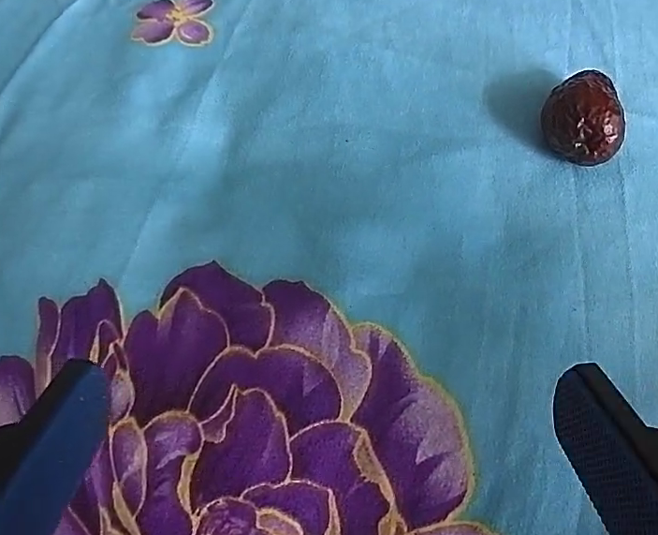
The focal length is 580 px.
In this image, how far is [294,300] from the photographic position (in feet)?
0.598

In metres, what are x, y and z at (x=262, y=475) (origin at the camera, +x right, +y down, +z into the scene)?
(-0.019, 0.059, 0.155)

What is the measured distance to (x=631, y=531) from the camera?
0.080m

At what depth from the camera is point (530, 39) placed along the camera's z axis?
24.2 cm

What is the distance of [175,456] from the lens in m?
0.157

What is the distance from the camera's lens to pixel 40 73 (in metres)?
0.230

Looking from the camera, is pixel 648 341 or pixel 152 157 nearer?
pixel 648 341

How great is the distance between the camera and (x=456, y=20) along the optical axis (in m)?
0.247

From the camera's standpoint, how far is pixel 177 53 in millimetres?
235

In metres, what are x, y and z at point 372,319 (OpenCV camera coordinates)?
(0.014, 0.017, 0.180)

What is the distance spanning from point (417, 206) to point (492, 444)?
0.282 ft

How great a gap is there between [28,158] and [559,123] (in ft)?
0.691

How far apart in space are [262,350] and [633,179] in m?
0.158

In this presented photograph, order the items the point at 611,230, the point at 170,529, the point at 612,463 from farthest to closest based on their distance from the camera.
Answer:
the point at 611,230 → the point at 170,529 → the point at 612,463

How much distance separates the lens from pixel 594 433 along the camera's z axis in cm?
9.6

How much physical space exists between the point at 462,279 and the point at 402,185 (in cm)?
4.2

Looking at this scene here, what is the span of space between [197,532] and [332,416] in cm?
5.2

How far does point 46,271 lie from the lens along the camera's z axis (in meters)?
0.184

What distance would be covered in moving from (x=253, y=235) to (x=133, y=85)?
9.3 centimetres

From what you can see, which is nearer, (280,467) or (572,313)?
(280,467)

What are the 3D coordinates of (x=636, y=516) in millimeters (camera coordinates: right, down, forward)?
(50, 42, 79)

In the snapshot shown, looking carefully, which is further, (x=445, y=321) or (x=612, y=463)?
(x=445, y=321)

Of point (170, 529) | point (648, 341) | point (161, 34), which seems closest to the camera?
point (170, 529)
